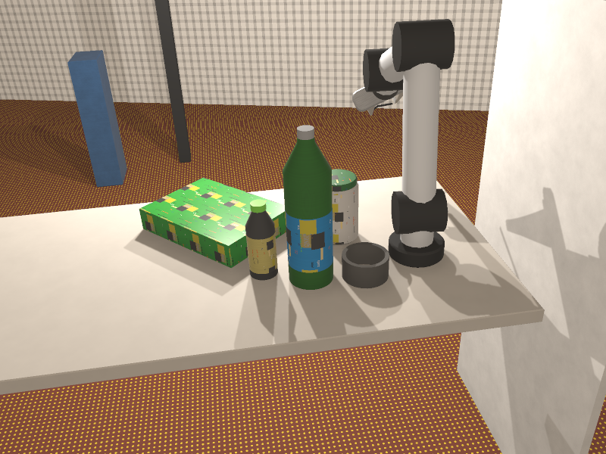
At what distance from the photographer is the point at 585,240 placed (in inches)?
45.38

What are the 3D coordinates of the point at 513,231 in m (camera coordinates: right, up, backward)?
(0.519, -0.012, -1.449)

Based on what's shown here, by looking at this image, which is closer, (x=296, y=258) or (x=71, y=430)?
(x=296, y=258)

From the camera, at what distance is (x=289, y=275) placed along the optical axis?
1.145 metres

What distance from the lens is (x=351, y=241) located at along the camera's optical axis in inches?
49.71

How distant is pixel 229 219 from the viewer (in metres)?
1.272

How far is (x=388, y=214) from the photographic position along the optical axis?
4.507 ft

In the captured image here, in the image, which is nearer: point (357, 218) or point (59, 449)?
point (357, 218)

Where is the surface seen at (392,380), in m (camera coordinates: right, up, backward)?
(0.292, -0.505, -1.923)

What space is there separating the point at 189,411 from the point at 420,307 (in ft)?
3.466

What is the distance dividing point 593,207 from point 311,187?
0.546 m

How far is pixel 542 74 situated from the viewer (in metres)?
1.239

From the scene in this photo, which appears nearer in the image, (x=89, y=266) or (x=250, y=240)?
(x=250, y=240)

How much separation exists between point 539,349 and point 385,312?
53.6cm

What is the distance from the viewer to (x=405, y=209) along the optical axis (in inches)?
44.51

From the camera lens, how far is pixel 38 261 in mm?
1254

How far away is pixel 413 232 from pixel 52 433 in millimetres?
1317
